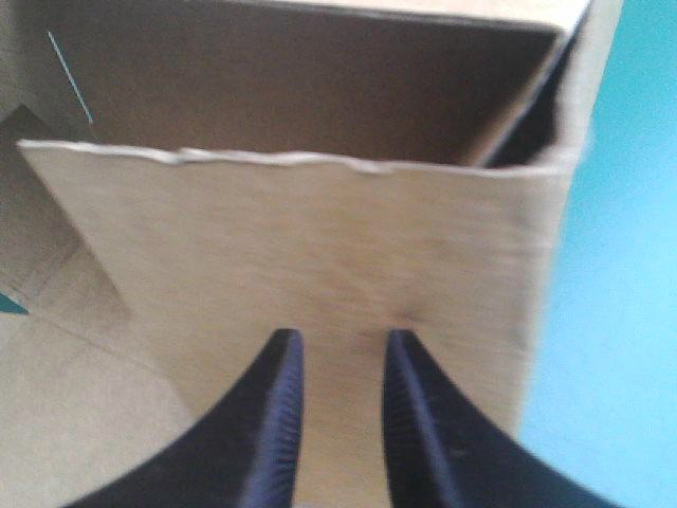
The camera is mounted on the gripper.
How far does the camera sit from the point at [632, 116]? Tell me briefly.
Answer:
Its depth is about 13.0 inches.
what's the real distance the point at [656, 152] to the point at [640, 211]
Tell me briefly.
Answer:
About 1.8 inches, straight-line.
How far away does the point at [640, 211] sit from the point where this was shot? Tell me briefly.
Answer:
Maybe 11.6 inches.
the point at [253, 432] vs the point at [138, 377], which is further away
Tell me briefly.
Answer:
It's the point at [138, 377].
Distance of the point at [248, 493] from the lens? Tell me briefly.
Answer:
Depth: 2.4 inches.
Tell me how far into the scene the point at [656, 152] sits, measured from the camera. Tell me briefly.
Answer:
Roughly 12.4 inches from the viewpoint.
